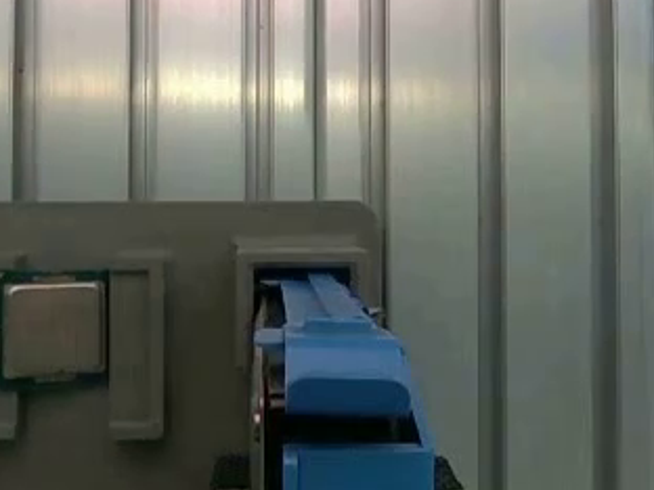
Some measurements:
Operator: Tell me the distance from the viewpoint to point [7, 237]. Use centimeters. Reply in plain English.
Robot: 26.8 cm or so.
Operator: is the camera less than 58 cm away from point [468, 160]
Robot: Yep
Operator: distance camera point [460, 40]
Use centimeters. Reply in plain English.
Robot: Point [460, 40] sits about 28.8 cm away.
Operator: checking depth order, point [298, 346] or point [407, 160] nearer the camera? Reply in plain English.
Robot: Point [298, 346] is in front.
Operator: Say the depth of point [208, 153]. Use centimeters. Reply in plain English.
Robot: About 28.2 cm.
